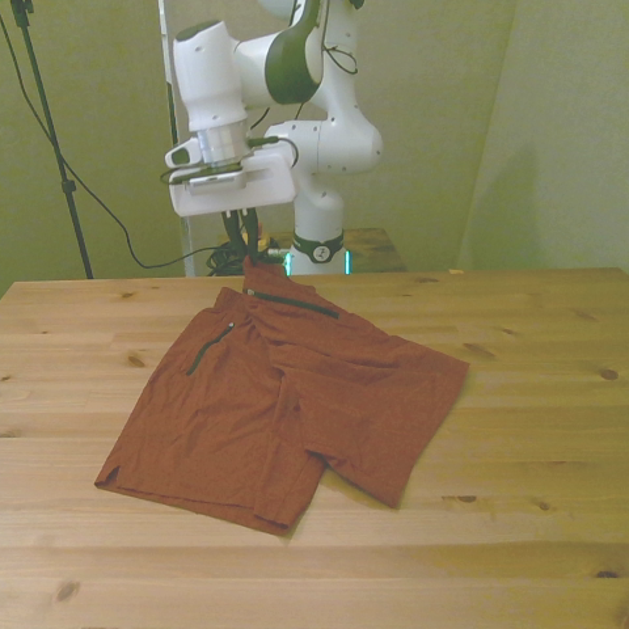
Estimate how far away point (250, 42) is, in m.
0.722
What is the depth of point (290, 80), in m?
0.701
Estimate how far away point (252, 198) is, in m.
0.765
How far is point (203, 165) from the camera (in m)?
0.759
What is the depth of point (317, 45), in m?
0.711
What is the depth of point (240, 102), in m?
0.712
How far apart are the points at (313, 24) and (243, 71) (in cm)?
11.9
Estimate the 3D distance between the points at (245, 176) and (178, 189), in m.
0.110
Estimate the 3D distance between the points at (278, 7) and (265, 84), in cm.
22.0
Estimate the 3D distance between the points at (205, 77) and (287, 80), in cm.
11.5
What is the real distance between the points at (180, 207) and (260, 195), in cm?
13.3
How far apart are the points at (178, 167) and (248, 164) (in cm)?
10.7
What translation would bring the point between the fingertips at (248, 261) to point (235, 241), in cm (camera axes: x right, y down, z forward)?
-2.1, -2.9, -2.3
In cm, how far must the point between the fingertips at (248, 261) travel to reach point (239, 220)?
7.5
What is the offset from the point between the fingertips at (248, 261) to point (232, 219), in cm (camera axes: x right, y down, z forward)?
-2.5, -6.1, -4.2
